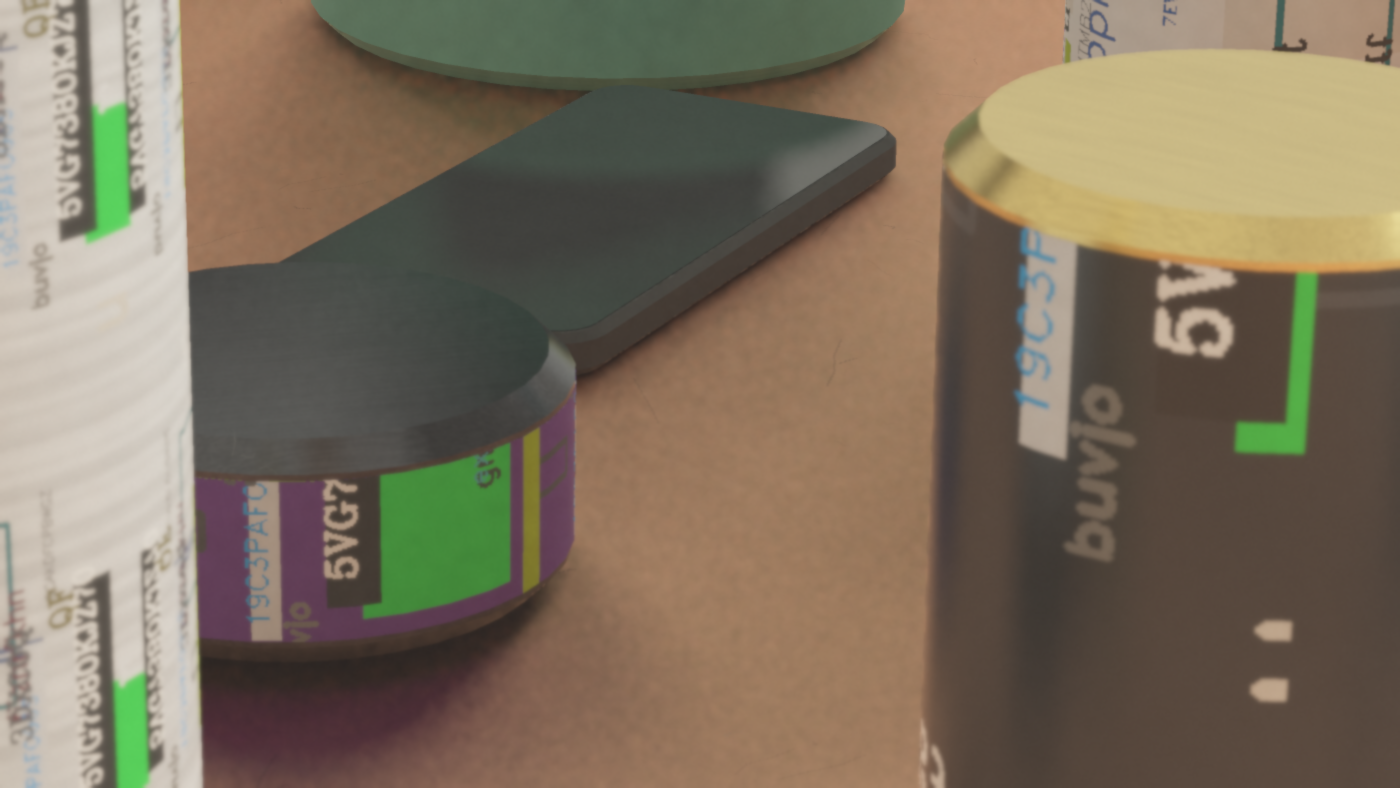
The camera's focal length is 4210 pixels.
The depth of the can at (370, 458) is sixty centimetres.
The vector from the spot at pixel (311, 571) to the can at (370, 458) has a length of two centimetres.
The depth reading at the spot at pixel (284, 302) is sixty-six centimetres.
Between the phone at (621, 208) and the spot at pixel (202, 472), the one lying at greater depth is the phone at (621, 208).
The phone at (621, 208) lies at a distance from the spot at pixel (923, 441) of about eleven centimetres.
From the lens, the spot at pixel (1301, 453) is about forty-seven centimetres away.
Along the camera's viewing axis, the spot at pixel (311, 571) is sixty centimetres out.
